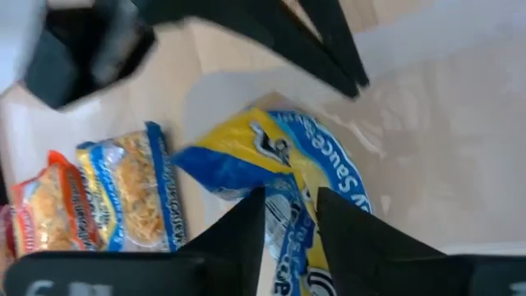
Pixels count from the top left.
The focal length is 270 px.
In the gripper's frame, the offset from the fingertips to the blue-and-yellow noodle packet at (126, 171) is 131 mm left, 40 mm down and 114 mm forward.
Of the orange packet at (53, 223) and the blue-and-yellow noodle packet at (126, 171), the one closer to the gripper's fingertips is the blue-and-yellow noodle packet.
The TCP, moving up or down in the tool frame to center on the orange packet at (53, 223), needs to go 109 mm down.
